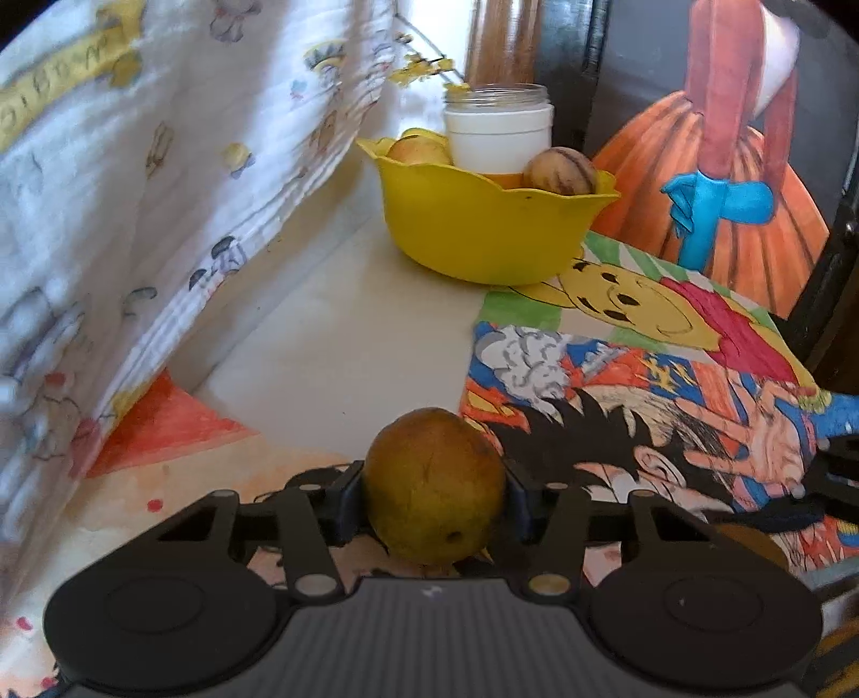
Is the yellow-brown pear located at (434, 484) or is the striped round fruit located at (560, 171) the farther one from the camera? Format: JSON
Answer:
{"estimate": "striped round fruit"}
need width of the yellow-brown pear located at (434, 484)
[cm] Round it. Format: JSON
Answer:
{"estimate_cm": 4}
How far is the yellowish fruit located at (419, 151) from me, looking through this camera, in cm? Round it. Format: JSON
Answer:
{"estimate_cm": 27}
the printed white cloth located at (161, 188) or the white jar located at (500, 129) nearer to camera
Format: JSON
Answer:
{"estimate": "printed white cloth"}
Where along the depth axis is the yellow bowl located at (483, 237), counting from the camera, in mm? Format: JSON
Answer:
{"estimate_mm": 257}
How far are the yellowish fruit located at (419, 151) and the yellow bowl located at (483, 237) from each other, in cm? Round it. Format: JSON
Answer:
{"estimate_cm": 9}
